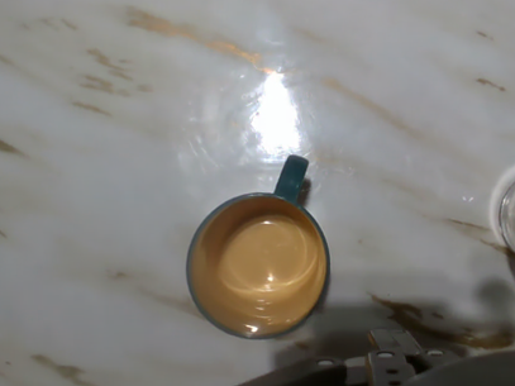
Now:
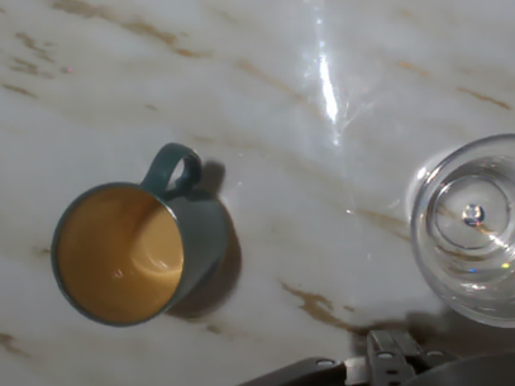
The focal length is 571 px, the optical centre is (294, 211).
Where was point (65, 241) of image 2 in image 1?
[196, 253]
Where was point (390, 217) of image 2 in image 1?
[474, 224]
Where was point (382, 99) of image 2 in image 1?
[463, 113]
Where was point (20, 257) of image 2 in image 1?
[91, 282]
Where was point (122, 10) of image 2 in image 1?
[203, 29]
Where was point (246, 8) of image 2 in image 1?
[329, 28]
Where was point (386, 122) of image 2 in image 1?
[467, 134]
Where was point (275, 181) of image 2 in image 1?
[361, 194]
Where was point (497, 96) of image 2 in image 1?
out of view
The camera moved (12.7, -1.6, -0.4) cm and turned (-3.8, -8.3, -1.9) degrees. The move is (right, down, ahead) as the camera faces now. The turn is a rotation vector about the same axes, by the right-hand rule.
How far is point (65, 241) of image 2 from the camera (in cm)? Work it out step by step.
In image 1: (196, 253)
Lens distortion: small
With the camera's turn undone = (196, 253) rotated by (3.8, 8.3, 1.9) degrees = (279, 213)
Parallax in x = 279 − 65 = 214 px
Pixels from centre = 279 − 294 = -15 px
Depth = (focal length × move right − pixels from centre × move ahead) ÷ parallax = (571 × 12.7 − (-15) × (-0.4)) ÷ 214 = (7251.7 − 6) ÷ 214 = 7245.7 ÷ 214 = 33.9 cm
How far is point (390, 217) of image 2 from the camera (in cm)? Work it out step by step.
In image 1: (474, 224)
Lens distortion: small
With the camera's turn undone = (474, 224) rotated by (3.8, 8.3, 1.9) degrees = (570, 193)
Parallax in x = 570 − 390 = 180 px
Pixels from centre = 570 − 294 = 276 px
Depth = (focal length × move right − pixels from centre × move ahead) ÷ parallax = (571 × 12.7 − 276 × (-0.4)) ÷ 180 = (7251.7 − (-110.4)) ÷ 180 = 7362.1 ÷ 180 = 40.9 cm
